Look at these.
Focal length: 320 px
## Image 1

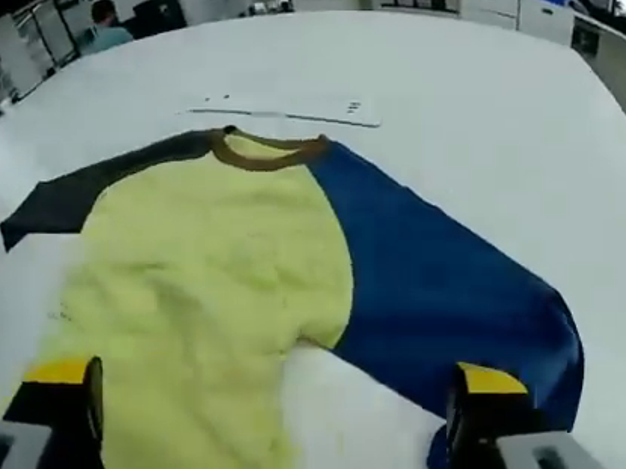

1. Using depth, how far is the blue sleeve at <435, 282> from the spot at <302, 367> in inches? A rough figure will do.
About 4 inches.
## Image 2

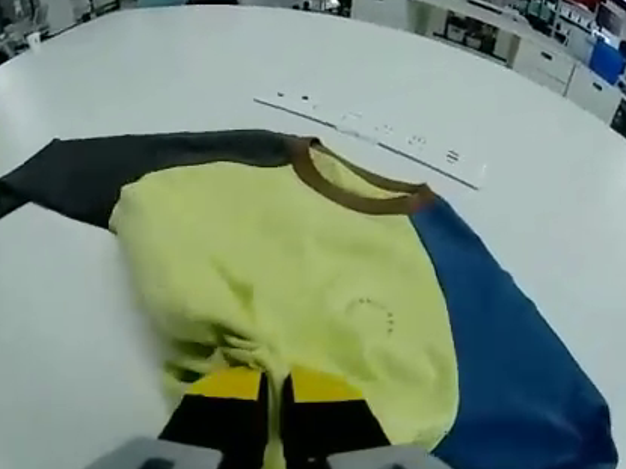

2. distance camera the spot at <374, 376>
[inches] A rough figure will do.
About 7 inches.
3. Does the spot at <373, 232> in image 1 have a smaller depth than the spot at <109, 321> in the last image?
No.
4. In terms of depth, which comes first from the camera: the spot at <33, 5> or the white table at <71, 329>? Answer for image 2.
The white table at <71, 329>.
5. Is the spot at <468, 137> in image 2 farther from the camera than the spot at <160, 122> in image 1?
No.
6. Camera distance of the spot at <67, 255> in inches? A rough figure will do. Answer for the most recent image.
About 8 inches.
